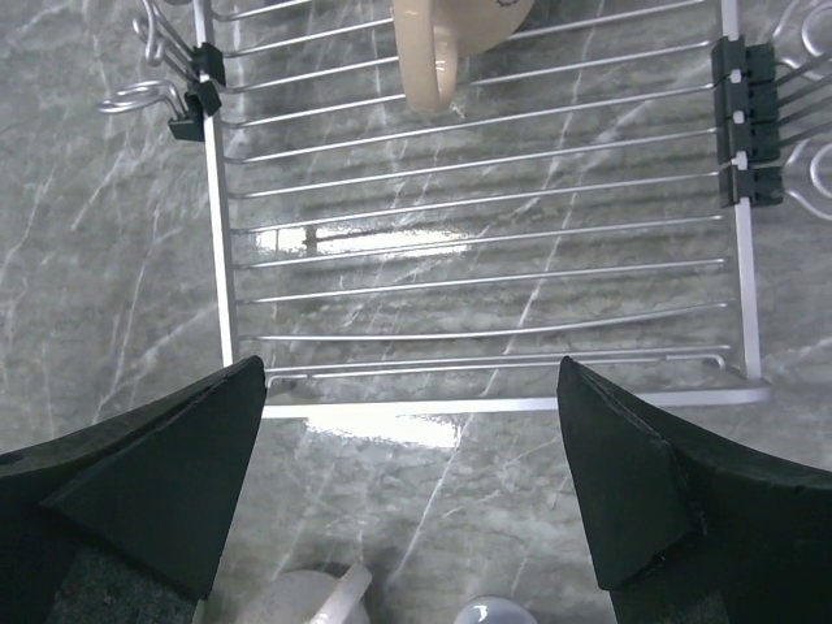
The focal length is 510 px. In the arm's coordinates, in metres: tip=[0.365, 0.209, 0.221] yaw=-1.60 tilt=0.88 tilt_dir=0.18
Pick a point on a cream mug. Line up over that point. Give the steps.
Cream mug: at (437, 31)
Going straight down, the gripper lands at: (497, 329)
Error right in the picture: about -0.012 m
Error up in the picture: about 0.145 m
Picture right, in the arm's axes = (cos(yaw), sin(yaw)) = (cos(-1.60), sin(-1.60)) = (-0.029, -1.000)
Picture up, in the arm's axes = (-sin(yaw), cos(yaw)) = (1.000, -0.029)
Move = error right * picture right + error up * picture up = -0.012 * (-0.029, -1.000) + 0.145 * (1.000, -0.029) = (0.145, 0.008) m
Goal = tip + move = (0.365, 0.209) + (0.145, 0.008) = (0.510, 0.217) m
Distance to move = sqrt(0.145^2 + 0.008^2) = 0.145 m
Lined up already (within 0.02 m)? 0.145 >= 0.02, so no
